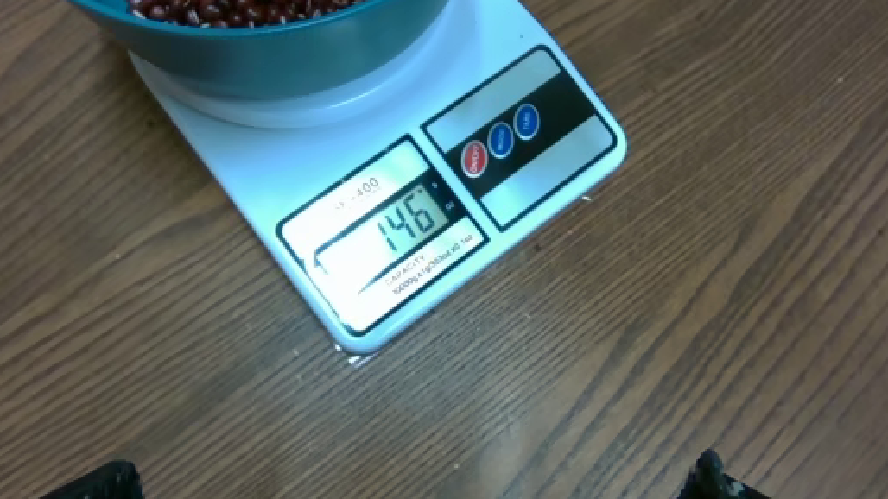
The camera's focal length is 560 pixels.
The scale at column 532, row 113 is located 19 centimeters from the end effector's fingertips.
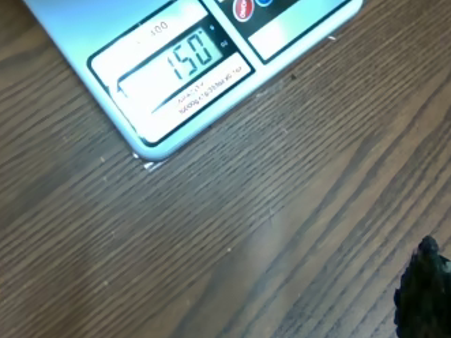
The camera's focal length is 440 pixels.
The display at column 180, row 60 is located 14 centimeters from the end effector's fingertips.
